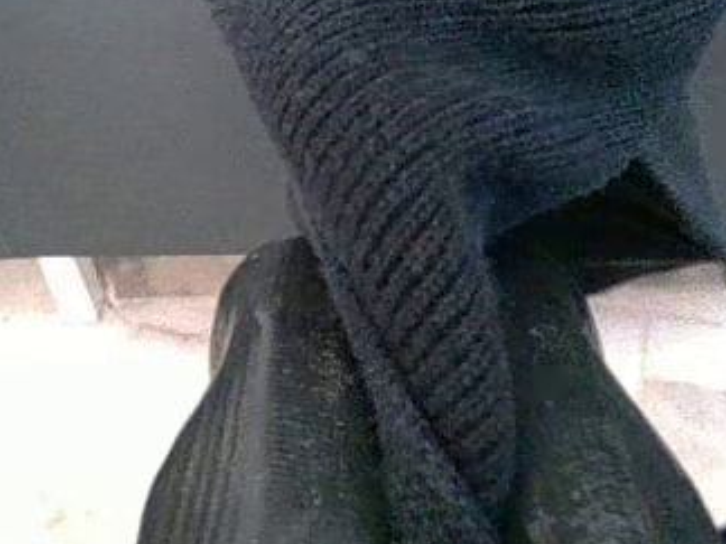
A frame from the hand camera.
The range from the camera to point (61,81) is 0.60 m.
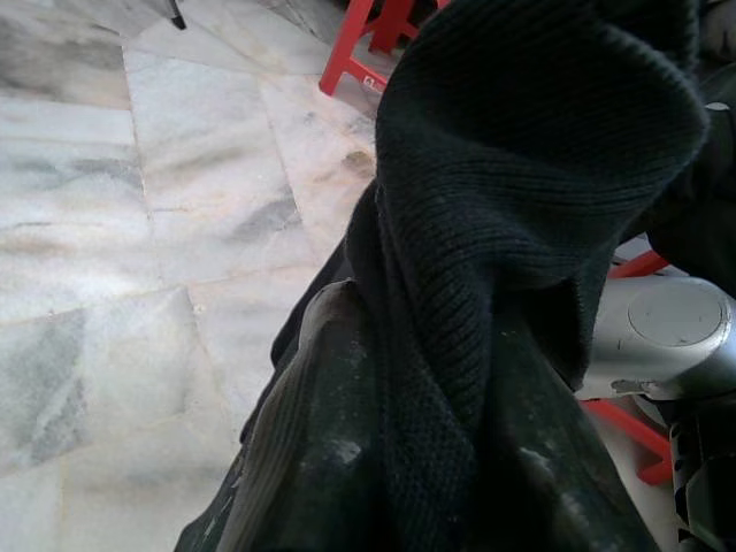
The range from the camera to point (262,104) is 1.17 m.
